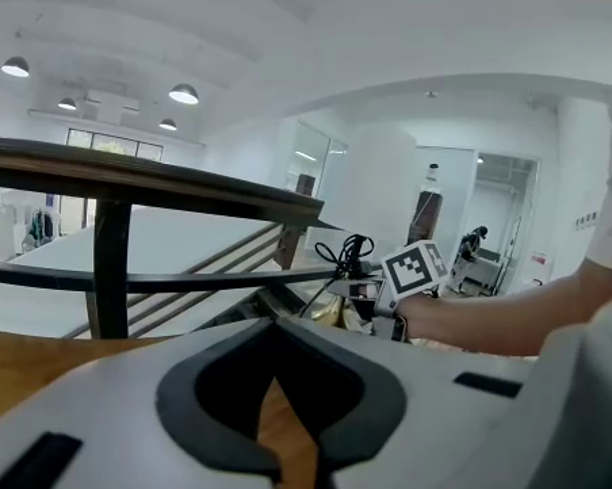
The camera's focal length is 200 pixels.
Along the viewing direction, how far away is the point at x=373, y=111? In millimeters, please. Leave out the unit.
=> 3122
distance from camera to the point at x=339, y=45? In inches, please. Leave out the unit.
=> 63.9
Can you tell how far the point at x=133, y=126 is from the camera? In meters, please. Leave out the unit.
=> 3.764
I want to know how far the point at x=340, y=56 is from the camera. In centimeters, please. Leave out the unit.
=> 163.5
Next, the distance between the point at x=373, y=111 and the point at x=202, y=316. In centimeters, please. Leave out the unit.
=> 401.0
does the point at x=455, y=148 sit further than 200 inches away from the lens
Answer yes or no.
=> no
